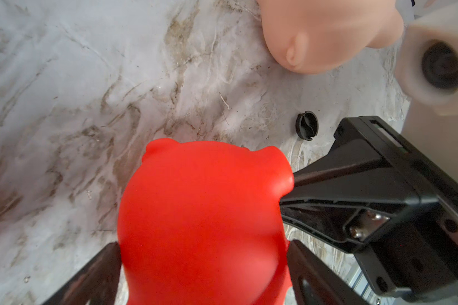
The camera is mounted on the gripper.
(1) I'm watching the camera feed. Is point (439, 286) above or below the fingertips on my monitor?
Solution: In the camera image, point (439, 286) is below the fingertips.
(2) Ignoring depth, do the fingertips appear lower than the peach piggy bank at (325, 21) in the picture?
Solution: Yes.
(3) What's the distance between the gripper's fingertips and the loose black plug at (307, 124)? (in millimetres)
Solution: The loose black plug at (307, 124) is 206 millimetres away.
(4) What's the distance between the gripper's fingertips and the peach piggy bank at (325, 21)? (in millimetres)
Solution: The peach piggy bank at (325, 21) is 178 millimetres away.
